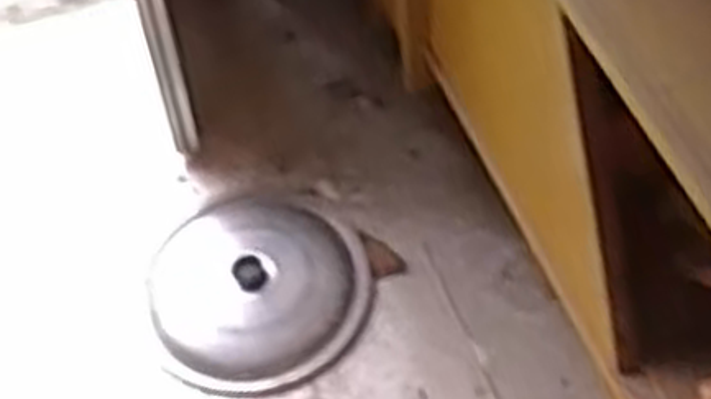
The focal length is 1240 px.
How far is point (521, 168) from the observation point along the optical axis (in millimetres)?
1318

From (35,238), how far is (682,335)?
87.5 cm

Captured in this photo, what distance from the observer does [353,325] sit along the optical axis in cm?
153.6

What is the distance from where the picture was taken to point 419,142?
1685mm

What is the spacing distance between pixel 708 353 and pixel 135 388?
2.287 ft

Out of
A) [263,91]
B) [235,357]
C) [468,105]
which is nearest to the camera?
[468,105]

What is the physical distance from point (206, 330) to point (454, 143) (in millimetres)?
417

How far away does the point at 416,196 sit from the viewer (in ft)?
5.412

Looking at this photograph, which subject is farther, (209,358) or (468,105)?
(209,358)

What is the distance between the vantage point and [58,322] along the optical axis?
62.44 inches

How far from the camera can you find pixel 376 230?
1626mm

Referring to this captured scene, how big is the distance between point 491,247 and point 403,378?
21.6 centimetres

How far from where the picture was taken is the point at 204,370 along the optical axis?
1534 mm

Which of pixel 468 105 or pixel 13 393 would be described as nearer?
pixel 468 105

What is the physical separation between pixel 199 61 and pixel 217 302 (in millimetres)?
388

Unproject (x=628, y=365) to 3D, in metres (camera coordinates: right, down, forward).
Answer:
(0.274, 0.167, 1.239)

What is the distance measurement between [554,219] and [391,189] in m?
0.399

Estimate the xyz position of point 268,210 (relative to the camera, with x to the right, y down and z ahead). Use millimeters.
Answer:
(-116, 15, 1664)

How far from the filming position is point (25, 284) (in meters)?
1.626

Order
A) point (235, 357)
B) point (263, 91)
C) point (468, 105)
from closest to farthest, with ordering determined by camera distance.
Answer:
point (468, 105) → point (235, 357) → point (263, 91)

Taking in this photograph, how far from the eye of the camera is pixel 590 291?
127.3 centimetres

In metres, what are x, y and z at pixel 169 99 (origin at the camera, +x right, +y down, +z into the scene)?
(-0.258, -0.139, 1.736)

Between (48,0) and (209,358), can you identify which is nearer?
(209,358)
